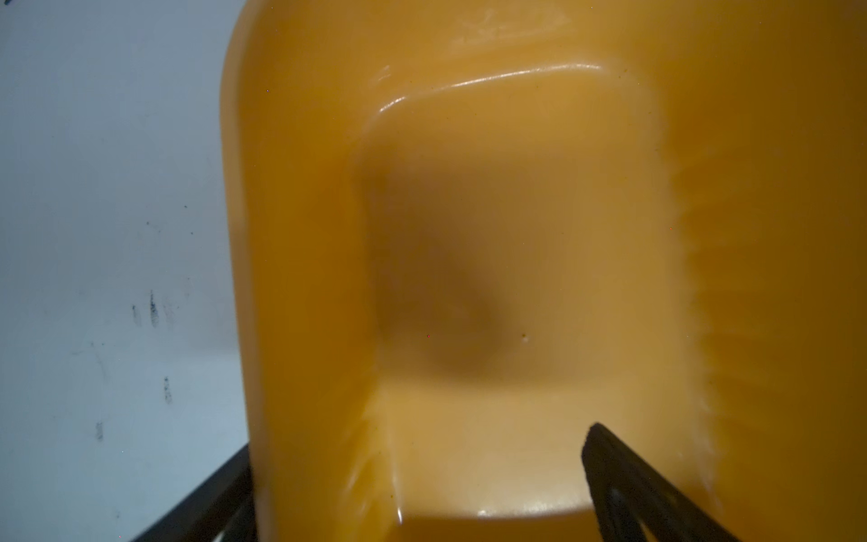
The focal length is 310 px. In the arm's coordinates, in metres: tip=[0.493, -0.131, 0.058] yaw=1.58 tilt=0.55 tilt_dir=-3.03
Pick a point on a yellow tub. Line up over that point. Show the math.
Yellow tub: pixel (546, 198)
Where the gripper would land: (435, 394)
Error right in the image ≈ 0.050 m
Error up in the image ≈ 0.081 m
Image right, in the arm's axes = (cos(yaw), sin(yaw)) = (cos(1.58), sin(1.58)) = (-0.009, 1.000)
Image up, in the arm's axes = (-sin(yaw), cos(yaw)) = (-1.000, -0.009)
Move = error right · image right + error up · image up = 0.050 · (-0.009, 1.000) + 0.081 · (-1.000, -0.009) = (-0.081, 0.049) m
New position = tip + move = (0.493, -0.131) + (-0.081, 0.049) = (0.412, -0.082) m
Distance to move = √((-0.081)² + 0.049²) = 0.095 m
Lined up before the move (within 0.02 m)? 0.095 ≥ 0.02, so no
